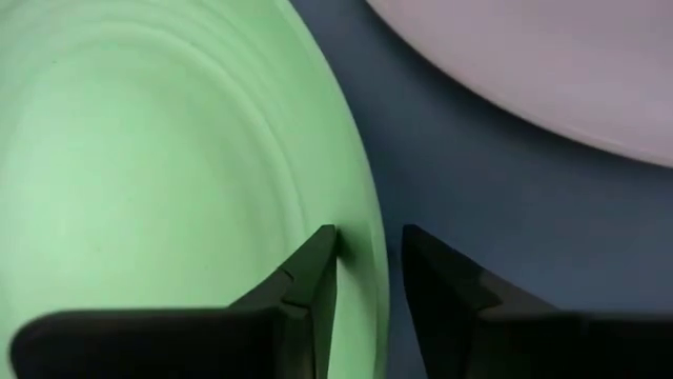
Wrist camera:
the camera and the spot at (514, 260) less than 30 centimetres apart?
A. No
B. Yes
B. Yes
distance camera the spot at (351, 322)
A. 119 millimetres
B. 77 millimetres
A. 119 millimetres
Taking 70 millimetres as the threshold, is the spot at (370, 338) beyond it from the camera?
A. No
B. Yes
B. Yes
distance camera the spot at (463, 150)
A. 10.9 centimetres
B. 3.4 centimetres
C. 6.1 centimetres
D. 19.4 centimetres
A. 10.9 centimetres
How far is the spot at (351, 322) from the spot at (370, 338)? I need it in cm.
0.8 centimetres
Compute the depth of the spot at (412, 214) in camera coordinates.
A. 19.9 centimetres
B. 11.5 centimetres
B. 11.5 centimetres
